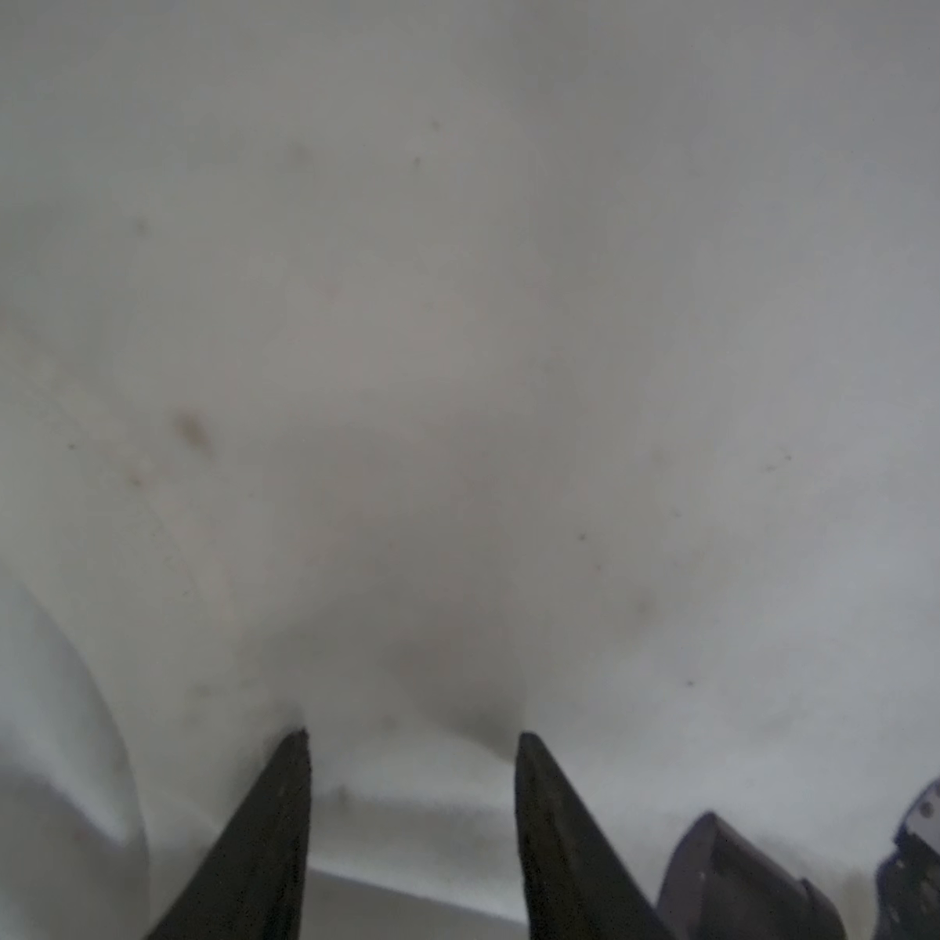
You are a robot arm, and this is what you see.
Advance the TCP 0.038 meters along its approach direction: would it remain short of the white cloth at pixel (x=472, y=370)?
No.
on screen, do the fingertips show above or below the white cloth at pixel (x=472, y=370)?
Below.
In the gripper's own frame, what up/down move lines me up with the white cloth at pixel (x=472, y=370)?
Up by 0.062 meters.
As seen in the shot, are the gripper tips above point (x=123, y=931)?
Yes.
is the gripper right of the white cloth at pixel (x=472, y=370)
No.
